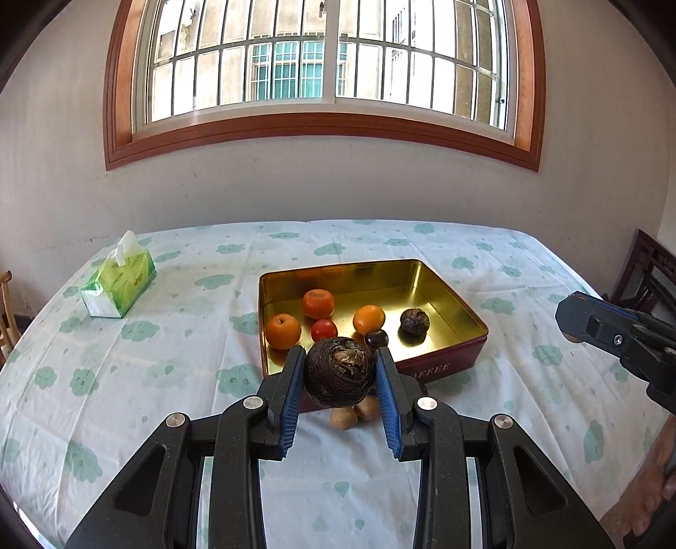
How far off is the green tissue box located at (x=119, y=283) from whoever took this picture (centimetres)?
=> 30.4
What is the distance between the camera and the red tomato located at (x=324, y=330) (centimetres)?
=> 28.2
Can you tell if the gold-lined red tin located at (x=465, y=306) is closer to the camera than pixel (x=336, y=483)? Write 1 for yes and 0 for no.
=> 0
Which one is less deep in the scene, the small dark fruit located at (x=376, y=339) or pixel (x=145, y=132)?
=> small dark fruit located at (x=376, y=339)
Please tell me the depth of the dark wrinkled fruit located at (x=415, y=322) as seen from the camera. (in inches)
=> 11.9
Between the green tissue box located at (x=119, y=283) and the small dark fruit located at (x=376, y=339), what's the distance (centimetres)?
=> 39.2
